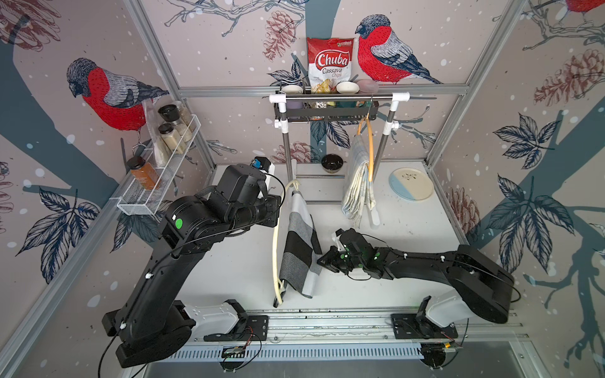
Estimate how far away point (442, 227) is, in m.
1.00
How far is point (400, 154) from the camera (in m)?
1.27
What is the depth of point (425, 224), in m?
0.99
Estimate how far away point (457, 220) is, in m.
1.06
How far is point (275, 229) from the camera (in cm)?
58.3
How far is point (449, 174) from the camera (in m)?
1.12
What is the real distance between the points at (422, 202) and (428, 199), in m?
0.03
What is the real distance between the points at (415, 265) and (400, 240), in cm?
44.8
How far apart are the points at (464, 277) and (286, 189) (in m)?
0.46
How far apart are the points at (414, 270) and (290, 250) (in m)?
0.33
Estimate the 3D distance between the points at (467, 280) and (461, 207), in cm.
71.2
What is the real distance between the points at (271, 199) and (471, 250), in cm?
43.3
